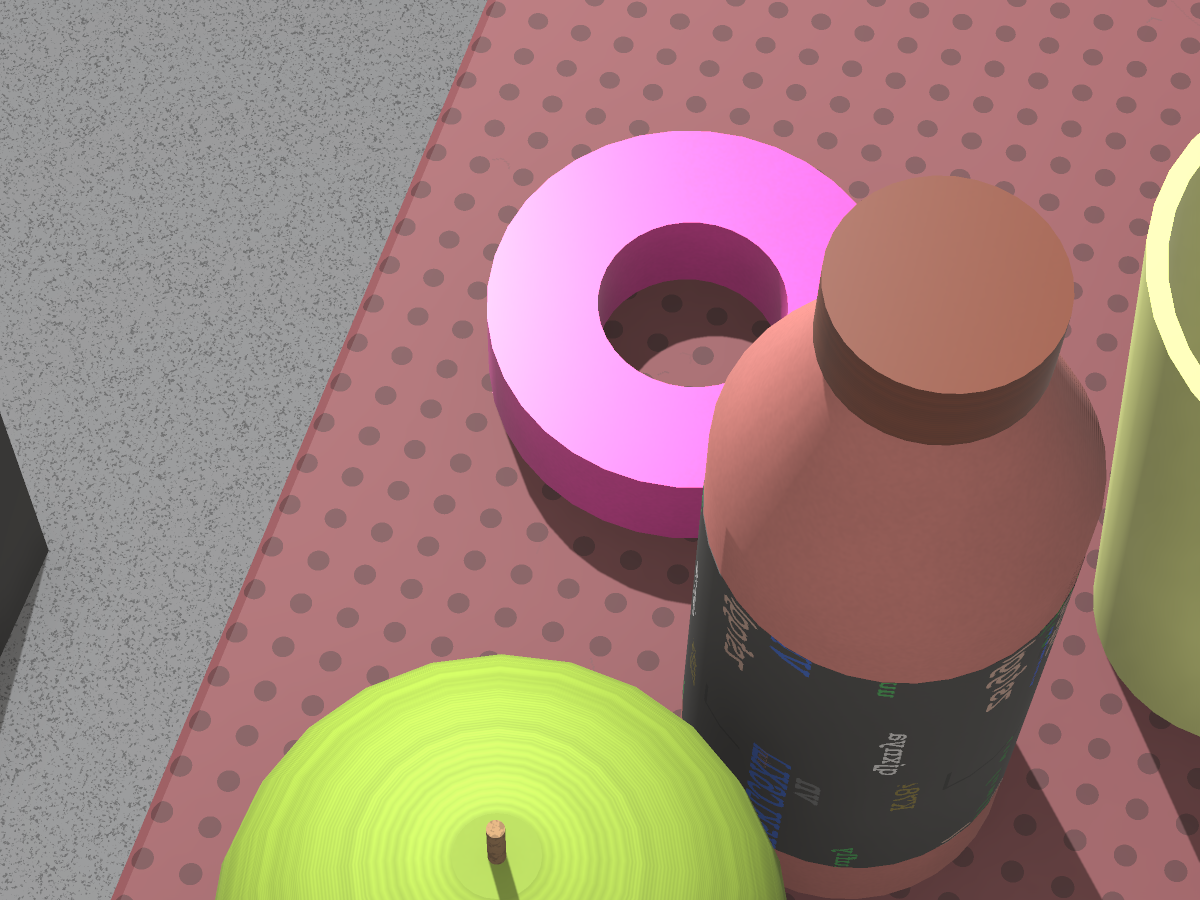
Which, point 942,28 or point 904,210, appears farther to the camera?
point 942,28

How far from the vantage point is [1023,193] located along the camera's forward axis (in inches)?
20.91

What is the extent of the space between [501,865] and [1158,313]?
114 mm

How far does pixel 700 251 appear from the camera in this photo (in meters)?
0.513

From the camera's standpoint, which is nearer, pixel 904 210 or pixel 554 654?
pixel 904 210

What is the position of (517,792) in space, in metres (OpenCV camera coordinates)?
(-0.011, 0.046, 0.397)

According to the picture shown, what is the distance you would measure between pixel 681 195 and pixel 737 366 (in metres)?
0.117

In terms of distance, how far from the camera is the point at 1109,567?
1.535ft

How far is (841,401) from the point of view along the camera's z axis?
0.358 meters

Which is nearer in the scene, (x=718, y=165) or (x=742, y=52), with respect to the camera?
(x=718, y=165)

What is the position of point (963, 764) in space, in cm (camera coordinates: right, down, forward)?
(5.2, 4.5, 42.6)

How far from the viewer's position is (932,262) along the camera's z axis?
352 millimetres

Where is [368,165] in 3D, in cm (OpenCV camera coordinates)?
(-11.0, -13.5, 140.9)

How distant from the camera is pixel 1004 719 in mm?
420

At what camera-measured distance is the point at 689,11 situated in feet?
1.799

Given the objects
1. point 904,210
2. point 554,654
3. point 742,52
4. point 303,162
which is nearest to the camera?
point 904,210

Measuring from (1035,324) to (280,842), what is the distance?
0.424ft

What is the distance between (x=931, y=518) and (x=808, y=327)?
0.029 m

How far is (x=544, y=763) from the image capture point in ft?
1.312

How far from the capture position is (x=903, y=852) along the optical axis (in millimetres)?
453

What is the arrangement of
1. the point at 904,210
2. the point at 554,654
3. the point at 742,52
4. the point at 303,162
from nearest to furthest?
1. the point at 904,210
2. the point at 554,654
3. the point at 742,52
4. the point at 303,162

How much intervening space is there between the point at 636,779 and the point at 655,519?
9.7 centimetres

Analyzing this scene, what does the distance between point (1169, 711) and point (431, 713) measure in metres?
0.137
